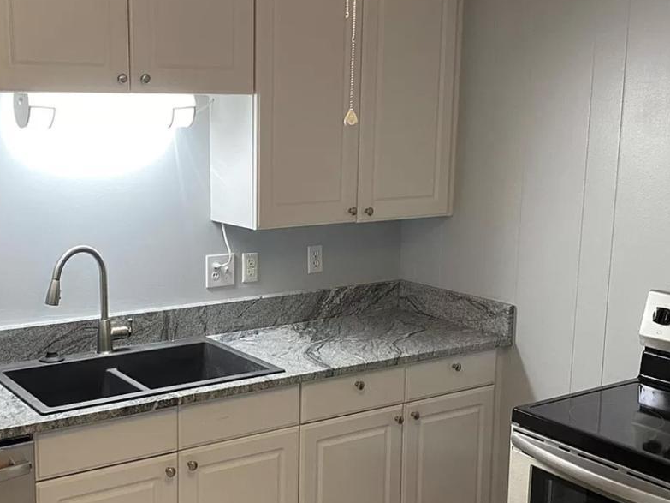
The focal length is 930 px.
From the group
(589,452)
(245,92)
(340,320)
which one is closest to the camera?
(589,452)

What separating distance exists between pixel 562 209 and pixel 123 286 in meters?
1.46

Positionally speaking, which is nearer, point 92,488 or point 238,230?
point 92,488

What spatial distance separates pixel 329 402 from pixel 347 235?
871 millimetres

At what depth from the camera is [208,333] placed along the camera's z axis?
3.21 metres

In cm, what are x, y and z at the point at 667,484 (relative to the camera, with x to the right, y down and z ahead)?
(76, 54, 221)

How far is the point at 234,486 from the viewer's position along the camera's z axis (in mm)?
2723

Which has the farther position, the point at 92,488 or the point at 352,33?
the point at 352,33

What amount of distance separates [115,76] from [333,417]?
4.00 ft

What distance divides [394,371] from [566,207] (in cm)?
77

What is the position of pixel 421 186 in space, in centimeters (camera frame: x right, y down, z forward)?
(30, -23, 337)

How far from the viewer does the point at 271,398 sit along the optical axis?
2759 mm

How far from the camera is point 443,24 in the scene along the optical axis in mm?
3313

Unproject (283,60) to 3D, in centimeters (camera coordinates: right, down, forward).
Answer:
(-16, -60, 295)

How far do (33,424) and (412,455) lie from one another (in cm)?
135

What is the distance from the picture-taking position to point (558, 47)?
3098mm

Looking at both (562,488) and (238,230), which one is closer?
(562,488)

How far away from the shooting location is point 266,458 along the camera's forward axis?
9.12ft

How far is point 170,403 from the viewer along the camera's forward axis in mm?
2535

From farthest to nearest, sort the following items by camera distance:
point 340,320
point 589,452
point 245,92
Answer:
1. point 340,320
2. point 245,92
3. point 589,452

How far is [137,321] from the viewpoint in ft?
9.95

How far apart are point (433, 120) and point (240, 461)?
139cm

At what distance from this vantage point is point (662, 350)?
9.19ft
